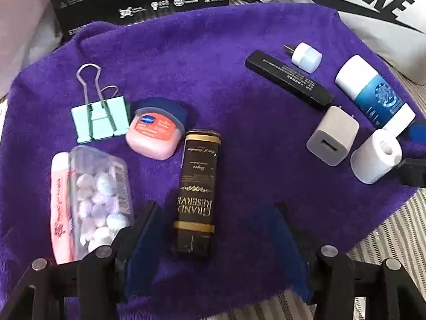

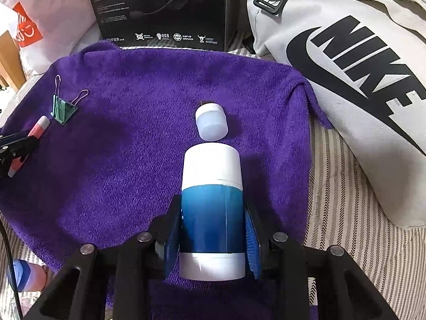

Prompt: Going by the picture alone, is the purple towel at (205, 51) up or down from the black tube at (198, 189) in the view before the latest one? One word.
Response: Up.

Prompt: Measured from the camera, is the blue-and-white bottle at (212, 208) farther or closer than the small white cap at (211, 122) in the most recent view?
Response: Closer.

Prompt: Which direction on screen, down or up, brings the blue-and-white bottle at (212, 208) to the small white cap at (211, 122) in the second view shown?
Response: Up.

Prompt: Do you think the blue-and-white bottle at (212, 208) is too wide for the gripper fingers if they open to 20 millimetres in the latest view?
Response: Yep.

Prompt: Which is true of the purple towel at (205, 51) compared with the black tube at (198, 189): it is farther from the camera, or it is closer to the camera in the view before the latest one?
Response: Farther.

